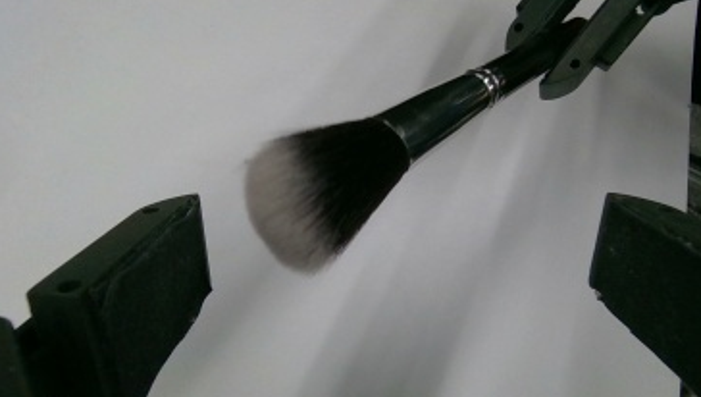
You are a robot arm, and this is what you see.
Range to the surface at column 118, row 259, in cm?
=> The surface at column 118, row 259 sits about 6.8 centimetres away.
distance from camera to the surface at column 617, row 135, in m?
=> Close to 0.232 metres.
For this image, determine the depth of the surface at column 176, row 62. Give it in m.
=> The depth is 0.218 metres.
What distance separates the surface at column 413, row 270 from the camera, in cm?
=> The surface at column 413, row 270 sits about 17.3 centimetres away.
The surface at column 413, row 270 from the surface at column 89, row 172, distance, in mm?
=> ~141 millimetres
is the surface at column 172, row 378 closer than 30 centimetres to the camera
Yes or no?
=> yes
